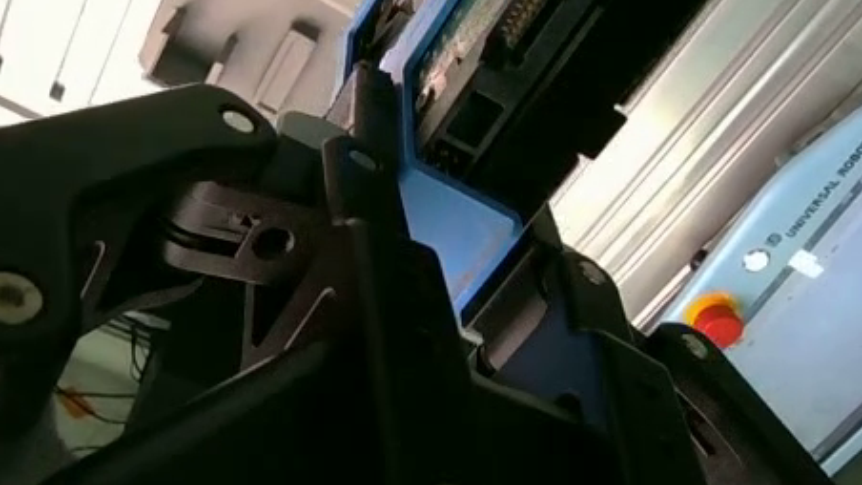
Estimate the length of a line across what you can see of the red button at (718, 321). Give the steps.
Physical span ≈ 3.1 cm
Edge pixels: (703, 309), (740, 339)
Span in the image = sqrt((740 - 703)^2 + (339 - 309)^2) = 48 px
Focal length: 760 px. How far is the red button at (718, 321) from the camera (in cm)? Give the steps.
Distance = focal length * physical span / span in the image = 760 * 3.1 / 48 = 49.1 cm
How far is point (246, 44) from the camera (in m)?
0.45
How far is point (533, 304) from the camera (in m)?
0.13
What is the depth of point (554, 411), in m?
0.10
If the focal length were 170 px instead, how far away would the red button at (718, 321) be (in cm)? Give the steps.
Distance = focal length * physical span / span in the image = 170 * 3.1 / 48 = 11.0 cm
